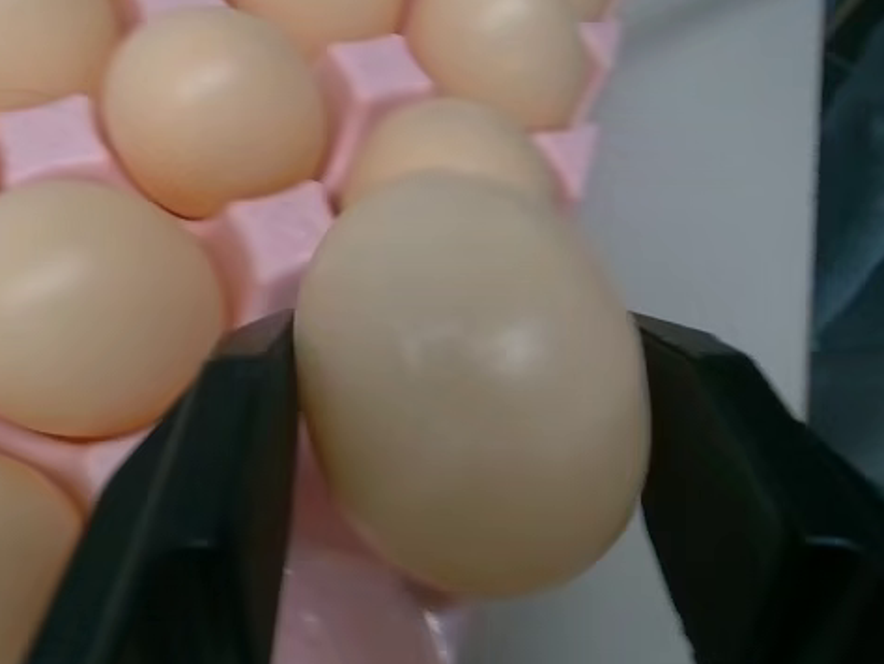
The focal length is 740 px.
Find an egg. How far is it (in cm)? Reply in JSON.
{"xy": [471, 375], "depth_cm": 7.7}
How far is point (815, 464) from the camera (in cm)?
6.8
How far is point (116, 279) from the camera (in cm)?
10.1
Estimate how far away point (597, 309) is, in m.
0.08
